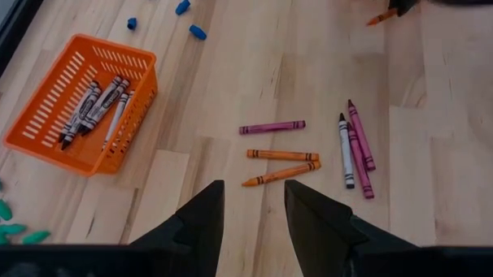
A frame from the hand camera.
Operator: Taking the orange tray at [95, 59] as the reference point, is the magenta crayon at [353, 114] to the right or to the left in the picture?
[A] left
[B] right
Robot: [B] right
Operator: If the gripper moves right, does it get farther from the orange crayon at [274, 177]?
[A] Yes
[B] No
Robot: [B] No
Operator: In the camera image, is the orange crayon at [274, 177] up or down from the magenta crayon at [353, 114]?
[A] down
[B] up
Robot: [A] down
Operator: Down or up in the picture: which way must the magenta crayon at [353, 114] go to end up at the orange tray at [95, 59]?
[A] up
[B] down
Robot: [A] up
